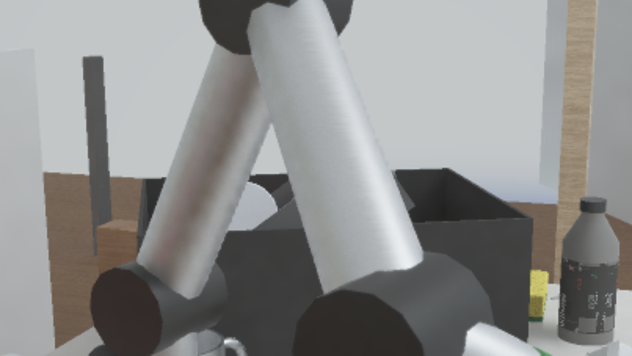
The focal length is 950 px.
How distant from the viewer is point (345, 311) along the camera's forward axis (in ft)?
1.449

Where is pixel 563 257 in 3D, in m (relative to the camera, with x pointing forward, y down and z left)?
(1.095, 0.093, -0.288)

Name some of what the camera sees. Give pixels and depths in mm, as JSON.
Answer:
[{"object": "bottle", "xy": [588, 278], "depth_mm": 1072}]

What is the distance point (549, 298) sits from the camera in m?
1.260

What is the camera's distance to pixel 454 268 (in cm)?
48.6

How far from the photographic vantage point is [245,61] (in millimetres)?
642

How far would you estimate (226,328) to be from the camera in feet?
3.094

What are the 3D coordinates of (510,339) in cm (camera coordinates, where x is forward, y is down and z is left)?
(47.8, 8.2, -9.9)

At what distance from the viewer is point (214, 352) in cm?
84.1

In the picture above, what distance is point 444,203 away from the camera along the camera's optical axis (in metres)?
1.267

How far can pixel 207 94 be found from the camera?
66.3cm

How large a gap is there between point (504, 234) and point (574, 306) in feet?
0.591
